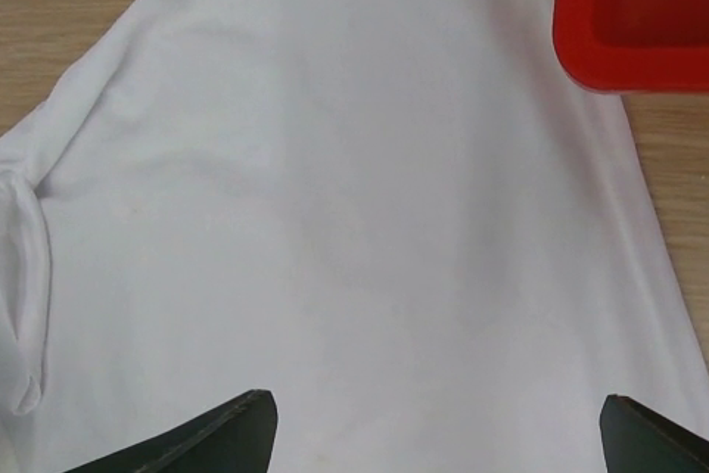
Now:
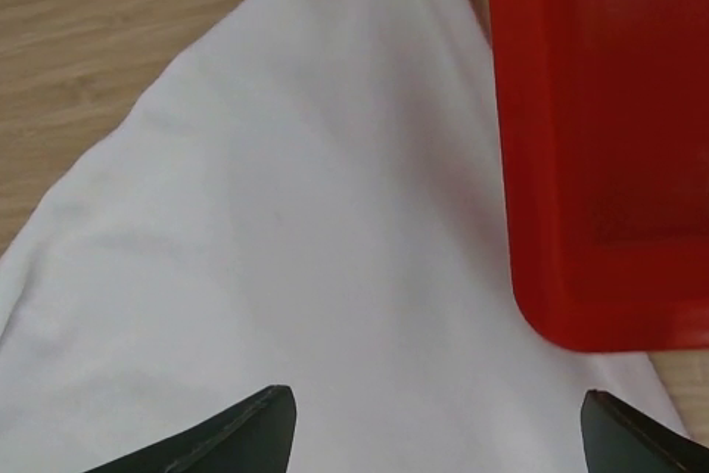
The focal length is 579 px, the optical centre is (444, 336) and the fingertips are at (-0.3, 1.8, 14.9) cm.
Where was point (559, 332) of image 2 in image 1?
[595, 74]
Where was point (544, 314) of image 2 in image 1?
[582, 55]
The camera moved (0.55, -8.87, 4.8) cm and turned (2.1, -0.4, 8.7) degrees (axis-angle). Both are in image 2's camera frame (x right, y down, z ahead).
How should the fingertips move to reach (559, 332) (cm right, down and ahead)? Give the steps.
Same point in image 1: (595, 74)
Lens distortion: small
With the camera's turn undone = (595, 74) rotated by (-2.1, 0.4, -8.7) degrees = (558, 79)
Shift in y = 79 - 332 = -253 px
Pixels from centre = 79 - 336 = -257 px
Depth = (focal length * move down - pixels from centre * move ahead) / shift = (579 * (-8.87) - (-257) * 4.8) / (-253) = (-5135.73 - (-1233.6)) / (-253) = -3902.13 / (-253) = 15.4 cm
Right of the camera = (x - centre x) * depth / focal length = (559 - 444) * 15.4 / 579 = 3.1 cm
Down from the camera = (y - centre y) * depth / focal length = (332 - 336) * 15.4 / 579 = -0.1 cm
Offset = (right, down, depth) - fingertips = (3.1, -0.1, 15.4) - (-0.3, 1.8, 14.9) = (3.4, -1.9, 0.5) cm
Is that point where the fingertips would close? no
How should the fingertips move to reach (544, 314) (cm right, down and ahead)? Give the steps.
Same point in image 1: (582, 55)
Lens distortion: small
With the camera's turn undone = (582, 55) rotated by (-2.1, 0.4, -8.7) degrees = (542, 63)
Shift in y = 63 - 314 = -251 px
Pixels from centre = 63 - 336 = -273 px
Depth = (focal length * move down - pixels from centre * move ahead) / shift = (579 * (-8.87) - (-273) * 4.8) / (-251) = (-5135.73 - (-1310.4)) / (-251) = -3825.33 / (-251) = 15.2 cm
Right of the camera = (x - centre x) * depth / focal length = (544 - 444) * 15.2 / 579 = 2.6 cm
Down from the camera = (y - centre y) * depth / focal length = (314 - 336) * 15.2 / 579 = -0.6 cm
Offset = (right, down, depth) - fingertips = (2.6, -0.6, 15.2) - (-0.3, 1.8, 14.9) = (2.9, -2.4, 0.3) cm
Is that point where the fingertips would close? no
